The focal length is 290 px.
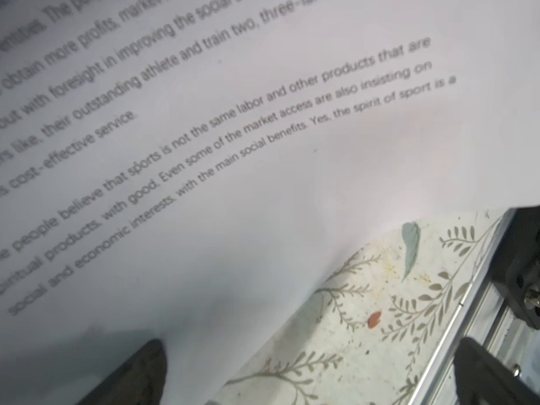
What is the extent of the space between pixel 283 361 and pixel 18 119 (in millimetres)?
114

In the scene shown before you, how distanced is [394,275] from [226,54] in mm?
119

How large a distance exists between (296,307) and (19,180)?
96mm

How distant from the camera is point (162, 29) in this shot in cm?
8.2

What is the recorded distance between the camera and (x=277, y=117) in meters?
0.098

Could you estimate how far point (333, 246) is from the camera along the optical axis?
12.5cm

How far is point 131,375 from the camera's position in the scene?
0.085m

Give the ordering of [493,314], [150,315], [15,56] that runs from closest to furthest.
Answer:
[15,56]
[150,315]
[493,314]

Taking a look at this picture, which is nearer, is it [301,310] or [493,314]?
[301,310]

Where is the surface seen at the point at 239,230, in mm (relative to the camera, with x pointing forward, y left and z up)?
(109, 10, -9)

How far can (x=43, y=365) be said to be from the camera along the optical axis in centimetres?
9.5

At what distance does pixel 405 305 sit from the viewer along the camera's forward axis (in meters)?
0.145

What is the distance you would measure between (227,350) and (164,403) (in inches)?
0.95

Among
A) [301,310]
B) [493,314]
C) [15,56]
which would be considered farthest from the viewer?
[493,314]

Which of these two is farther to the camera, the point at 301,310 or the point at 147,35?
the point at 301,310

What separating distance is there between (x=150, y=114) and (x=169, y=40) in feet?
0.066

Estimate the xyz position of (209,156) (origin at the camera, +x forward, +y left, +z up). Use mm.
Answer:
(99, 19, 14)

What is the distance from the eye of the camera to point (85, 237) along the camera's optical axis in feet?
0.309

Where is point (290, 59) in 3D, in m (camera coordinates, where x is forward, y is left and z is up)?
(0.086, -0.007, 0.040)

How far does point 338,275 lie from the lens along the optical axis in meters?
0.128

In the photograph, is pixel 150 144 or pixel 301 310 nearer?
pixel 150 144

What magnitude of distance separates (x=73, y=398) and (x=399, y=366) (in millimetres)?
136

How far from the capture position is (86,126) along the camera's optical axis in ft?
0.288
